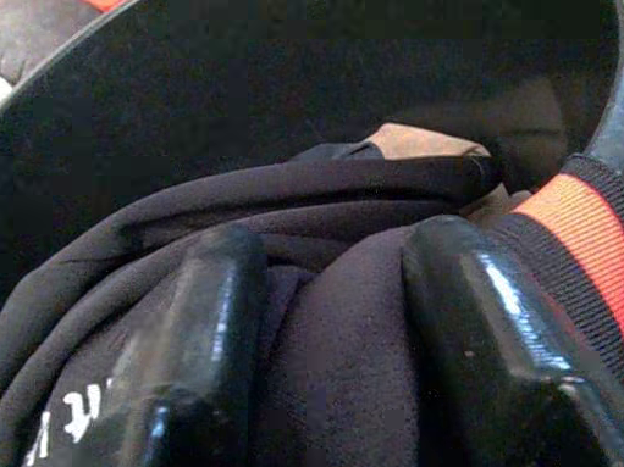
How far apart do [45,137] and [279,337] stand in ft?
0.821

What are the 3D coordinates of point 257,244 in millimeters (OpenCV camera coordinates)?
(-10, 2, 91)

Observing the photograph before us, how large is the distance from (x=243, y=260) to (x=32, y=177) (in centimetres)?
24.1

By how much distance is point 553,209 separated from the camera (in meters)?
0.094

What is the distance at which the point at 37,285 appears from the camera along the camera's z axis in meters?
0.156

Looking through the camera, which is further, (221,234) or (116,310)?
(116,310)

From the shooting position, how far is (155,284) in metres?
0.140

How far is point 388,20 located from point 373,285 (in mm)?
224

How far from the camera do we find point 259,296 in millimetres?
80

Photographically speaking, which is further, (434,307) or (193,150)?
(193,150)

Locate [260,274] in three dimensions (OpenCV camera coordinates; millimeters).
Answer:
(-9, 7, 86)

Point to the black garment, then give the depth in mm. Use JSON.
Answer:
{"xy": [338, 388], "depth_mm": 73}

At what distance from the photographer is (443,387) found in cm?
6.9

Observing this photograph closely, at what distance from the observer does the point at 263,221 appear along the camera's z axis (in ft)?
0.523

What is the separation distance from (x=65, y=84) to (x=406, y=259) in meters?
0.259

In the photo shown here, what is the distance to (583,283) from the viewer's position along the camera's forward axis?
85 millimetres

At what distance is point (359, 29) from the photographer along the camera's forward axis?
0.282 meters

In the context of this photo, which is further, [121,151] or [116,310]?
[121,151]
